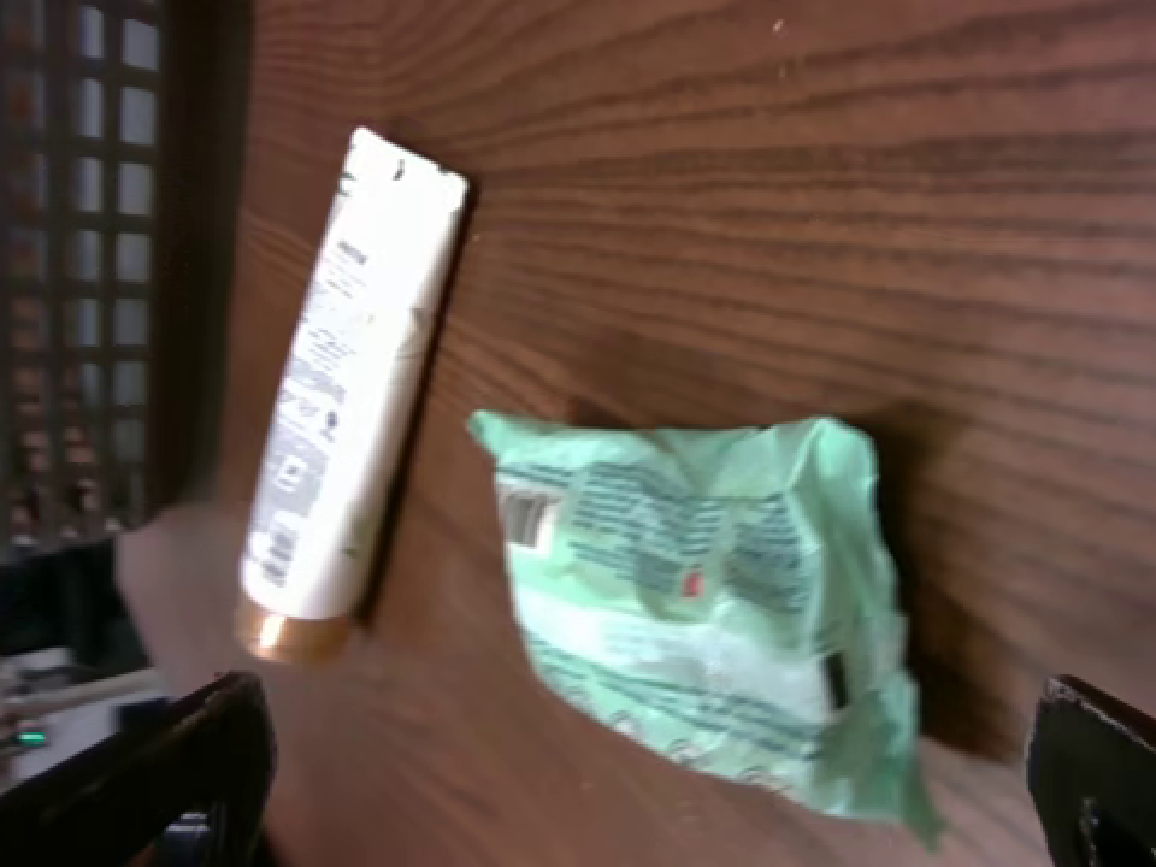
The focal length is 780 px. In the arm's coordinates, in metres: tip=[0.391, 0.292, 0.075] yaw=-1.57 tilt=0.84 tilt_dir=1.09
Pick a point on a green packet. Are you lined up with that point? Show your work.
Green packet: at (711, 622)
Going straight down, the gripper lands at: (945, 587)
Error right in the image ≈ -0.028 m
Error up in the image ≈ -0.005 m
Image right, in the arm's axes = (cos(yaw), sin(yaw)) = (cos(-1.57), sin(-1.57)) = (0.001, -1.000)
Image up, in the arm's axes = (-sin(yaw), cos(yaw)) = (1.000, 0.001)
Move = error right * image right + error up * image up = -0.028 * (0.001, -1.000) + (-0.005) * (1.000, 0.001) = (-0.005, 0.028) m
New position = tip + move = (0.391, 0.292) + (-0.005, 0.028) = (0.386, 0.320) m
Length of the move = sqrt((-0.005)^2 + 0.028^2) = 0.028 m
Lined up (within 0.02 m)? 0.028 >= 0.02, so no
